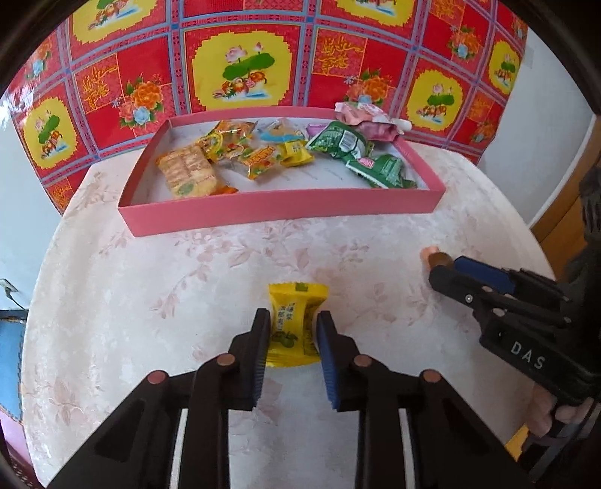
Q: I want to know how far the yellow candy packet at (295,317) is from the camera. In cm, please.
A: 11.0 cm
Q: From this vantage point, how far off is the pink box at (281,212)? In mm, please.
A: 165 mm
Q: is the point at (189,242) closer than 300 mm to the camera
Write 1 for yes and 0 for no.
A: 1
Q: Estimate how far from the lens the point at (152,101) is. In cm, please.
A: 19.1 cm
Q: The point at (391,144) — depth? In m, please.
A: 0.245 m
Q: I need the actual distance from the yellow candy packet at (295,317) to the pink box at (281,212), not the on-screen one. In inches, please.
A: 3.3 in
